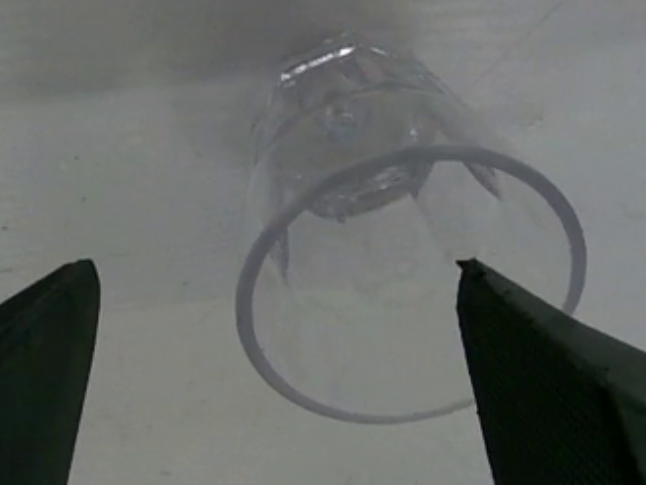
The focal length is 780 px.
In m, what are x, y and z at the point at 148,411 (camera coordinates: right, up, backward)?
(-0.055, -0.052, -0.246)

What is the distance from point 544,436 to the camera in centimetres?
10.8

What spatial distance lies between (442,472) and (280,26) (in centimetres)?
17.8

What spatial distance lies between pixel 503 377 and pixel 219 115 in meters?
0.10

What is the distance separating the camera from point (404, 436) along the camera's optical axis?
0.27m

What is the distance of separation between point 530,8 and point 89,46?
0.10m

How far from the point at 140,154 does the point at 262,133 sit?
0.03 metres

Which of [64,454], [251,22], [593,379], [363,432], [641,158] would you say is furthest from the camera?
[363,432]

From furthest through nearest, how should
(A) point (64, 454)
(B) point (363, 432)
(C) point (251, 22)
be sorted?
1. (B) point (363, 432)
2. (C) point (251, 22)
3. (A) point (64, 454)

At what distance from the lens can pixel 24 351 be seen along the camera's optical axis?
0.360ft

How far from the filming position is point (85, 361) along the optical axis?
0.472 feet

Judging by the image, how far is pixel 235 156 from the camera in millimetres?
196

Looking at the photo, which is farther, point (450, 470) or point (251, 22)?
point (450, 470)

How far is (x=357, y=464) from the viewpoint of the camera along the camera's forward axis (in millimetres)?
276

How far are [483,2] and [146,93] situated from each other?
0.273 ft

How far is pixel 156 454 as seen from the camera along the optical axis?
0.848ft

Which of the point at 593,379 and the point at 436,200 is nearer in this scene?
the point at 593,379

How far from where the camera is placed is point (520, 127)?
204mm

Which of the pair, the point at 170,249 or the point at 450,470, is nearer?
the point at 170,249

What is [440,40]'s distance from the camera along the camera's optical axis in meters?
0.18

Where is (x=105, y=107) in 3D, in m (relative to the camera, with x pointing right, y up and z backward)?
(-0.052, 0.032, -0.182)

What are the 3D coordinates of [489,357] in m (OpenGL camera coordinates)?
(0.028, -0.019, -0.136)
